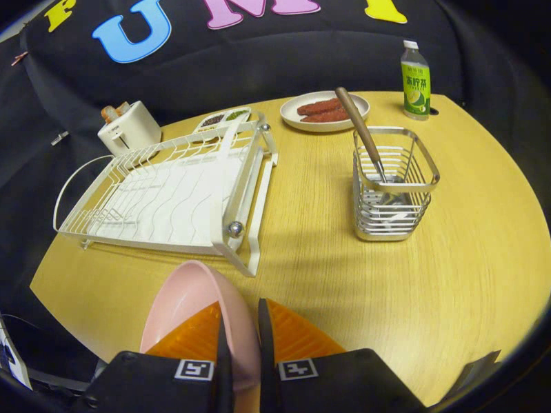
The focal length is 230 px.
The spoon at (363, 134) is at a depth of 9 in.
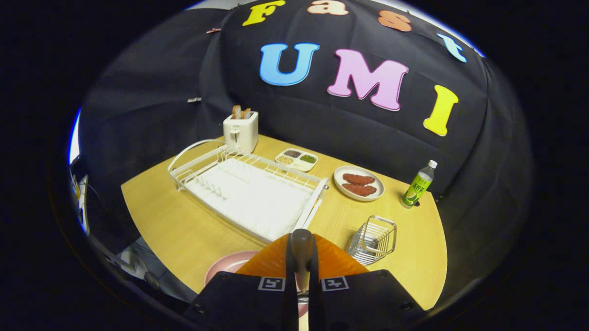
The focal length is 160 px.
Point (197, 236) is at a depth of 11 in.
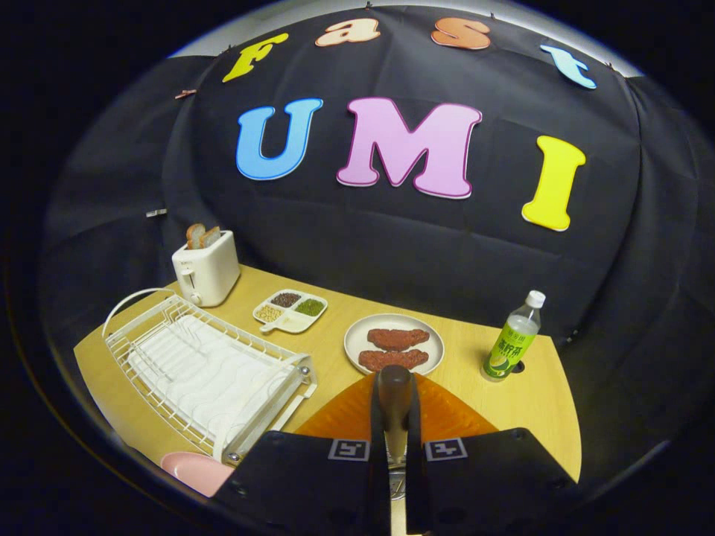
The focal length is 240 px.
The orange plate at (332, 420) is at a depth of 3 in.
